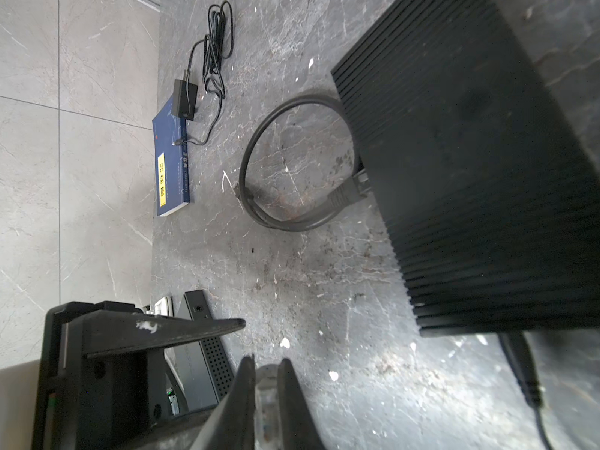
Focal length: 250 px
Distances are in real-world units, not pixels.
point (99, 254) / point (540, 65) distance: 74.8 cm.
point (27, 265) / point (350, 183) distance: 69.6 cm.
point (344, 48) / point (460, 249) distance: 14.4 cm.
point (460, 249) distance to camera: 10.8 cm.
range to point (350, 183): 15.2 cm.
